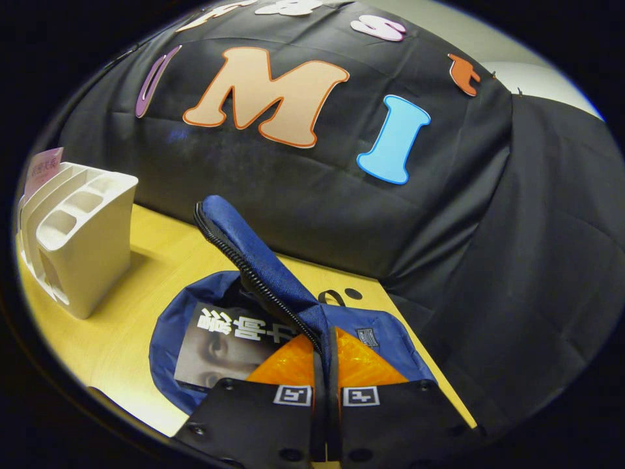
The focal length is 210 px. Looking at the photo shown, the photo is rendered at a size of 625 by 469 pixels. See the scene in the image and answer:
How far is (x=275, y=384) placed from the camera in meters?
0.065

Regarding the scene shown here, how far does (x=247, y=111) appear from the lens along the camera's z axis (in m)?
0.435

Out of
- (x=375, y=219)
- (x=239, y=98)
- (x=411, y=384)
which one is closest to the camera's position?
(x=411, y=384)

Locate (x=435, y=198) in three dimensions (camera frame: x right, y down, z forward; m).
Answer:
(0.400, -0.137, 0.592)

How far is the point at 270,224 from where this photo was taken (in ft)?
1.901

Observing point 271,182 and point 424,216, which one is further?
point 424,216

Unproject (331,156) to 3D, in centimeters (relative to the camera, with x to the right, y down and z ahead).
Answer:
(4.5, -23.3, 51.4)

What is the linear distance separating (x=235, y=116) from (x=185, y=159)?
0.627 feet

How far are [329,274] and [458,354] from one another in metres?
0.698

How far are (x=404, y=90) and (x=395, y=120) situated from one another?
139mm

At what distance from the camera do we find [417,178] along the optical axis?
56.1 centimetres

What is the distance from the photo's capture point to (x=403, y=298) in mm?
747

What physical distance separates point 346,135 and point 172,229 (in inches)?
21.75

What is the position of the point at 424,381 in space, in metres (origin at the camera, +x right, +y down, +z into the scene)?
(0.046, 0.071, 0.058)

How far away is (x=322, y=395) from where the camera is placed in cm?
6.2

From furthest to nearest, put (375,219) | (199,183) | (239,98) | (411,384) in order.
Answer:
1. (375,219)
2. (199,183)
3. (239,98)
4. (411,384)

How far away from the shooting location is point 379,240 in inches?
24.72

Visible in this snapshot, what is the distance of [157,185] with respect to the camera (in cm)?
49.7

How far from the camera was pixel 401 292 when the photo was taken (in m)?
0.736

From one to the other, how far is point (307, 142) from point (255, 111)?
17.3cm

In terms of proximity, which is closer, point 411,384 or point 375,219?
point 411,384

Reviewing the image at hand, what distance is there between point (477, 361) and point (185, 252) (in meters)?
1.081

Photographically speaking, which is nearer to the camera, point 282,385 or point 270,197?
point 282,385
